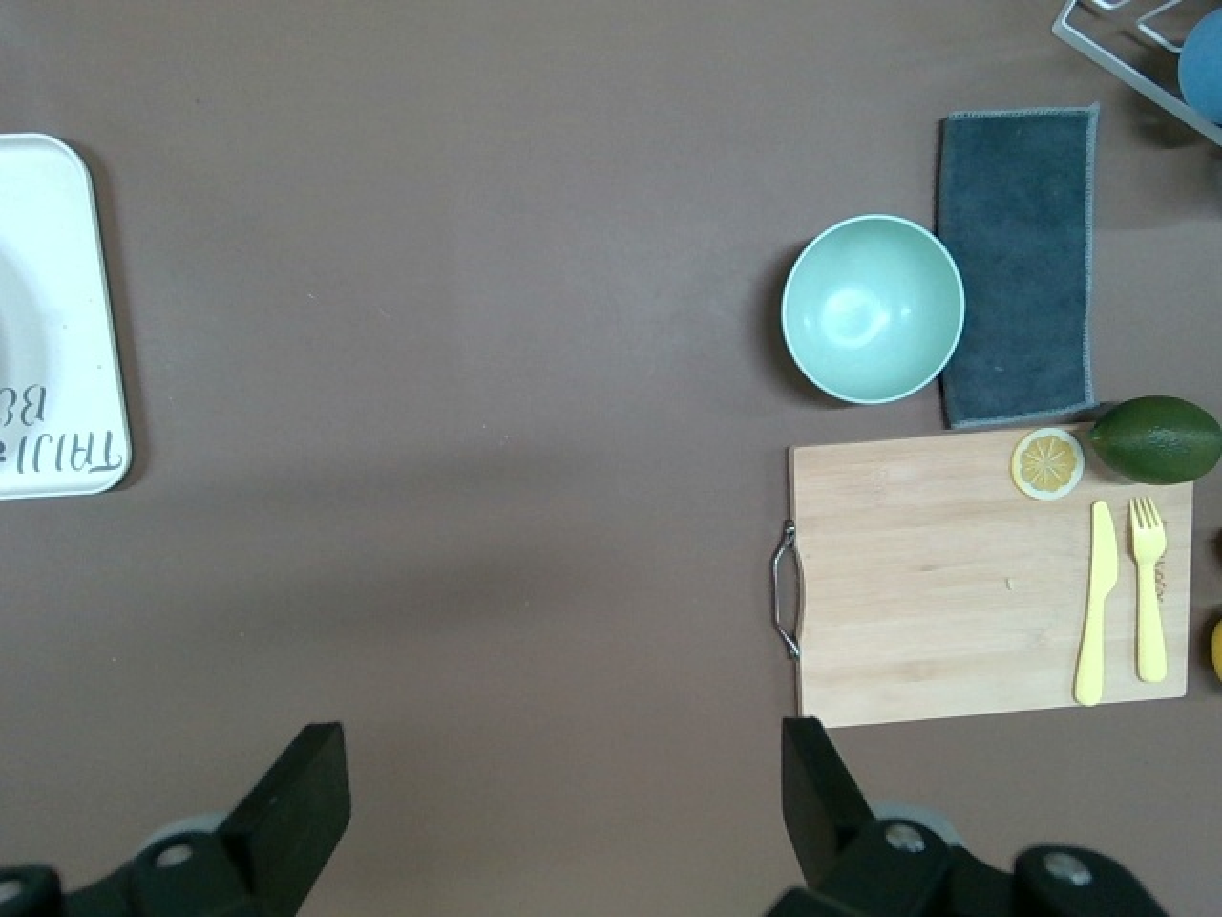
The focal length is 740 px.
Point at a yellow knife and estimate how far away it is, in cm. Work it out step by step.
Location: (1089, 682)
Opposite edges: (1088, 705), (1109, 506)
Size in the image = √((1109 − 1088)² + (705 − 506)²) = 200 px
Real size ≈ 16.9 cm
Distance from the camera = focal length × real size ÷ size in the image = 740 × 16.9 ÷ 200 = 62.5 cm
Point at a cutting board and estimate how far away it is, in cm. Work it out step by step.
Location: (944, 577)
Opposite edges: (983, 433), (1004, 711)
Size in the image = √((1004 − 983)² + (711 − 433)²) = 279 px
Real size ≈ 23.6 cm
Distance from the camera = focal length × real size ÷ size in the image = 740 × 23.6 ÷ 279 = 62.6 cm
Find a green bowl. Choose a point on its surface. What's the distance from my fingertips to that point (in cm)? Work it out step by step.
Where the fingertips would meet: at (566, 730), depth ≈ 16.4 cm
Green bowl: at (871, 304), depth ≈ 56.4 cm
Ahead = object depth − fingertip depth = 56.4 − 16.4 = 40.0 cm
Right of the fingertips ≈ 20.7 cm
Down from the fingertips ≈ -18.0 cm
Total distance = √(ahead² + right² + down²) = √(40.0² + 20.7² + (-18.0)²) = 48.5 cm
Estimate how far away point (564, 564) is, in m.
0.595
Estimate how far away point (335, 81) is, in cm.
54.4
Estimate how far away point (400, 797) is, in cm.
61.5
